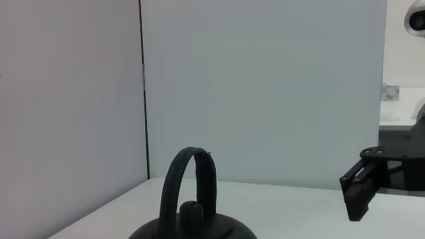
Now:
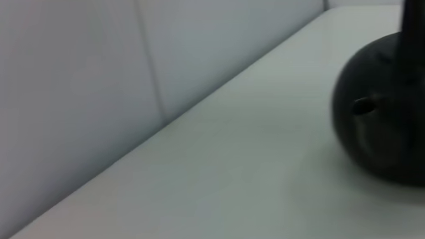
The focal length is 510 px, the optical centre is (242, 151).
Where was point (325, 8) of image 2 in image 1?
[148, 177]
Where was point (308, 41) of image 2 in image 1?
[125, 206]
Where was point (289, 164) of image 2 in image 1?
out of view
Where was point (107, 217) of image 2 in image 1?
out of view
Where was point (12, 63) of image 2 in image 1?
out of view
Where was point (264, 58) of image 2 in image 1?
[81, 220]
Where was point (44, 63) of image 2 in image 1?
out of view
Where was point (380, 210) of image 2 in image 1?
out of view
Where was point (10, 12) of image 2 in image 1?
out of view
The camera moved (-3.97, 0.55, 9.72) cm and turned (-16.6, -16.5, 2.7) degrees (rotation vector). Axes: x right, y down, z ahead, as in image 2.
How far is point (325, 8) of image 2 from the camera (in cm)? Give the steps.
In image 1: (148, 177)
Lens distortion: small
Corrected for the turn = (148, 177) rotated by (16.6, 16.5, -2.7) degrees = (294, 27)
Parallax in x = 294 - 325 = -31 px
Pixels from centre = 294 - 242 = 52 px
Depth = (focal length * move right - pixels from centre * move ahead) / parallax = (510 * (-3.97) - 52 * 9.72) / (-31) = (-2024.7 - 505.44) / (-31) = -2530.14 / (-31) = 81.6 cm
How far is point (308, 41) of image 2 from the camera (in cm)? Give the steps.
In image 1: (125, 206)
Lens distortion: small
Corrected for the turn = (125, 206) rotated by (16.6, 16.5, -2.7) degrees = (274, 58)
Parallax in x = 274 - 308 = -34 px
Pixels from centre = 274 - 242 = 32 px
Depth = (focal length * move right - pixels from centre * move ahead) / parallax = (510 * (-3.97) - 32 * 9.72) / (-34) = (-2024.7 - 311.04) / (-34) = -2335.74 / (-34) = 68.7 cm
